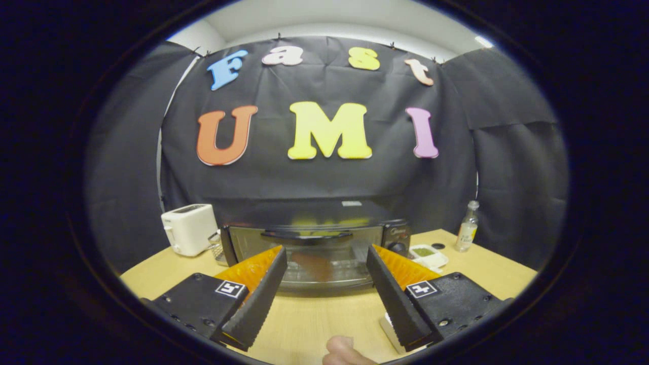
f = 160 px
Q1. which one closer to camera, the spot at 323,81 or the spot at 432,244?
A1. spot at 432,244

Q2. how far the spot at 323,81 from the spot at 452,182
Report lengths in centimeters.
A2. 91.6

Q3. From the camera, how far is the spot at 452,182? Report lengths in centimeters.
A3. 71.4

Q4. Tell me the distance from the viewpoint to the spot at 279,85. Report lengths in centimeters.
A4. 62.2

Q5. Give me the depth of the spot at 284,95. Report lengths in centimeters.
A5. 63.0

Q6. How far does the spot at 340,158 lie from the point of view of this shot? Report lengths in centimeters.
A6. 66.4

